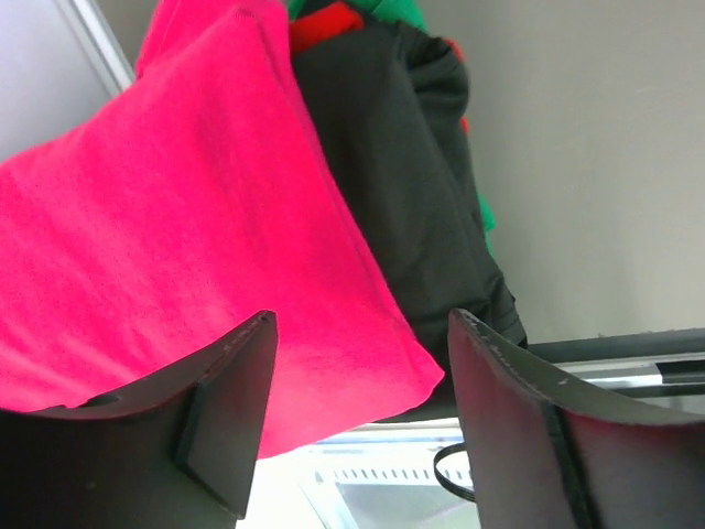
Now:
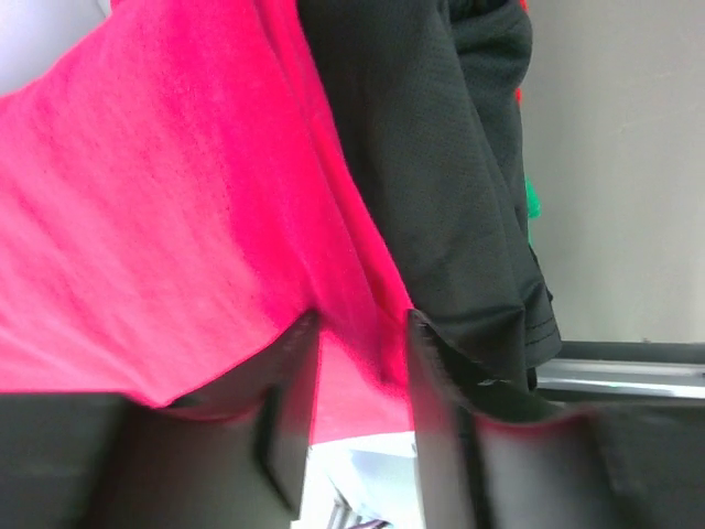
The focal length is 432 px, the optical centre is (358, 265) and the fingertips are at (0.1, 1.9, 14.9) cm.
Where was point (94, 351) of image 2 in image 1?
[109, 367]
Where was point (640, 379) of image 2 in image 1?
[603, 375]
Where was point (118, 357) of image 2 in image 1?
[133, 370]
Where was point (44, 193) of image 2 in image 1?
[75, 221]
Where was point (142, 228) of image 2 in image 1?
[166, 243]
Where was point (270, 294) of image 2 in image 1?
[272, 298]
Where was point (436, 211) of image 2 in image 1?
[408, 216]
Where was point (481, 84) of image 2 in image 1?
[435, 114]
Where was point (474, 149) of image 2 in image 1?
[433, 162]
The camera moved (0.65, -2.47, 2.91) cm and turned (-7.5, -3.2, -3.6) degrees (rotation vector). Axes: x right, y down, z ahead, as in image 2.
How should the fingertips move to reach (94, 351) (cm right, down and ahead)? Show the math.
In image 1: (109, 367)
Lens distortion: small
Without the rotation = (109, 367) rotated by (7.5, 3.2, 3.6) degrees = (141, 292)
Disparity in y = 292 - 351 = -59 px
Pixels from centre = 292 - 265 = 27 px
Depth = (focal length * move down - pixels from centre * move ahead) / disparity = (432 * (-2.47) - 27 * 2.91) / (-59) = (-1067.04 - 78.57) / (-59) = -1145.61 / (-59) = 19.4 cm
Right of the camera: about -12.0 cm
Down from the camera: about 3.9 cm
Offset = (right, down, depth) - fingertips = (-12.0, 3.9, 19.4) - (0.1, 1.9, 14.9) = (-12.1, 2.0, 4.5) cm
Between the fingers? no
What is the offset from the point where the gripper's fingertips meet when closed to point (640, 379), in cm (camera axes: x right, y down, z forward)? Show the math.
In image 1: (603, 375)
Lens distortion: small
Without the rotation = (603, 375) rotated by (7.5, 3.2, 3.6) degrees = (623, 335)
Disparity in y = 335 - 379 = -44 px
Pixels from centre = 335 - 265 = 70 px
Depth = (focal length * move down - pixels from centre * move ahead) / disparity = (432 * (-2.47) - 70 * 2.91) / (-44) = (-1067.04 - 203.7) / (-44) = -1270.74 / (-44) = 28.9 cm
Right of the camera: about 19.2 cm
Down from the camera: about 7.8 cm
Offset = (right, down, depth) - fingertips = (19.2, 7.8, 28.9) - (0.1, 1.9, 14.9) = (19.1, 5.9, 14.0) cm
Between the fingers? no
